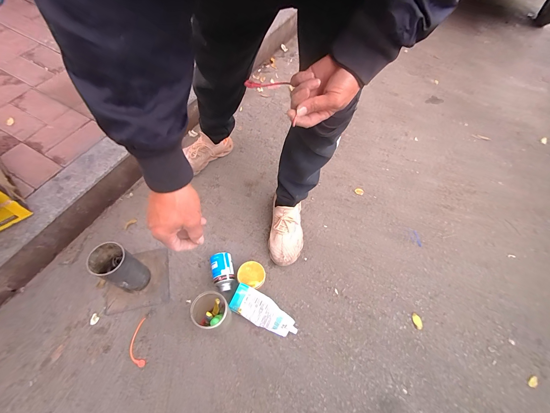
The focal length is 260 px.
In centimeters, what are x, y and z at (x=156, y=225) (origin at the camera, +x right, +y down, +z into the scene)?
(-16.9, 2.7, 36.6)

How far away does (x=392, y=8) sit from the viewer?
0.32m

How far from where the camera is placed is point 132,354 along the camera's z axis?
697mm

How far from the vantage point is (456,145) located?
1184mm

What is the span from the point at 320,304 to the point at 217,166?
0.65m

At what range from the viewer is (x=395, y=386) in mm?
707

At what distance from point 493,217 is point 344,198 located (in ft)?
1.93

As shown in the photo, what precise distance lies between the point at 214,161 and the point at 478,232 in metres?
1.06

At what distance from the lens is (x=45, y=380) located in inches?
25.96

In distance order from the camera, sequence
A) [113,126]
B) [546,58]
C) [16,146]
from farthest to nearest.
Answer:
1. [546,58]
2. [16,146]
3. [113,126]

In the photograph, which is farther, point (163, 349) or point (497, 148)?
point (497, 148)

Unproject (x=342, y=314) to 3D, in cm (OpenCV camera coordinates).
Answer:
(20.8, 33.5, 79.6)

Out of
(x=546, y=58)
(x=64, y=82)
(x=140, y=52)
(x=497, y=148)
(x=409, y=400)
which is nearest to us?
(x=140, y=52)

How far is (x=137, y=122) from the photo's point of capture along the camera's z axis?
0.27m

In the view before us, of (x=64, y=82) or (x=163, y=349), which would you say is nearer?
(x=163, y=349)

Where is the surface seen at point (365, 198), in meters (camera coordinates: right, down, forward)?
(0.358, -0.031, 1.017)

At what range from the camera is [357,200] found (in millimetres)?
1010

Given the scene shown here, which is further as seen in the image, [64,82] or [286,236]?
[64,82]

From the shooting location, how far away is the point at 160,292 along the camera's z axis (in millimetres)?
783

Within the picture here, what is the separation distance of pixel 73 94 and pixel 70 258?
2.059ft

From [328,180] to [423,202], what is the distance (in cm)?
38.3

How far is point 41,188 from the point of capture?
78.7 cm

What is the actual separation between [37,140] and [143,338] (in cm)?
75.0
